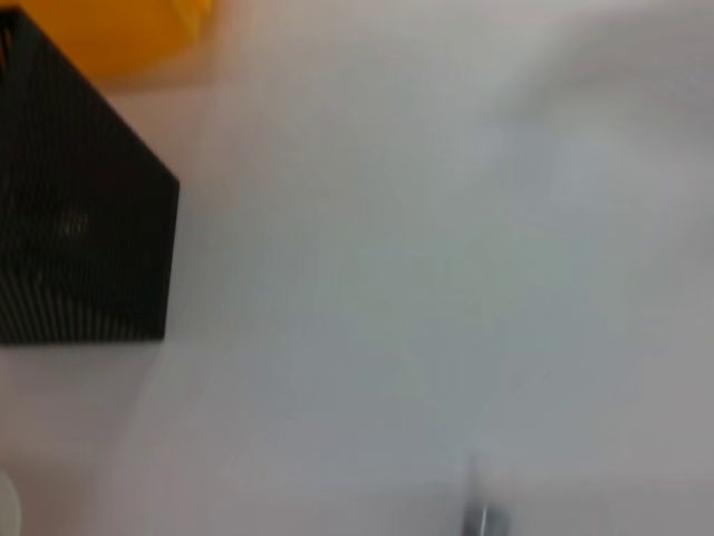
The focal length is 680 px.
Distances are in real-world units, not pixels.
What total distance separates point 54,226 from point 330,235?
0.362 ft

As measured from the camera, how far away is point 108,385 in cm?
27.7

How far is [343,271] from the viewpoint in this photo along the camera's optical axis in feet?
0.923

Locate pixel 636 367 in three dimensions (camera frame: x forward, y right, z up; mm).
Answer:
(247, 103, -35)

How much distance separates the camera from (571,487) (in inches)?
9.24

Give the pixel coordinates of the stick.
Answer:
[486,520]

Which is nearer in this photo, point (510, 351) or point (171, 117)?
point (510, 351)

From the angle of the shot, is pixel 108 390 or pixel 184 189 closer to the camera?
pixel 108 390

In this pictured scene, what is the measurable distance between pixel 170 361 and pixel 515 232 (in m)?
0.150

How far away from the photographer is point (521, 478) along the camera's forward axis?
23.8 centimetres

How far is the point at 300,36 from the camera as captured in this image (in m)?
0.337

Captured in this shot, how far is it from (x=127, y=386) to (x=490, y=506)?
148mm

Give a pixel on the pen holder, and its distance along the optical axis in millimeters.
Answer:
(77, 212), 235 millimeters

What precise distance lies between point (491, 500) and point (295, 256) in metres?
0.123

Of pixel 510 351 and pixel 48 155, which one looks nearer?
pixel 48 155

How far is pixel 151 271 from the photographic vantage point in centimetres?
27.8

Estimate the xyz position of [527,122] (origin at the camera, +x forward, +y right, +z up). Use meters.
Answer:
(0.296, 0.077, 0.064)

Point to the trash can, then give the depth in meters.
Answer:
(113, 29), 0.321 meters

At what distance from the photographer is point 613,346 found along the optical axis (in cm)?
25.2

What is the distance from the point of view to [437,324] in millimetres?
266
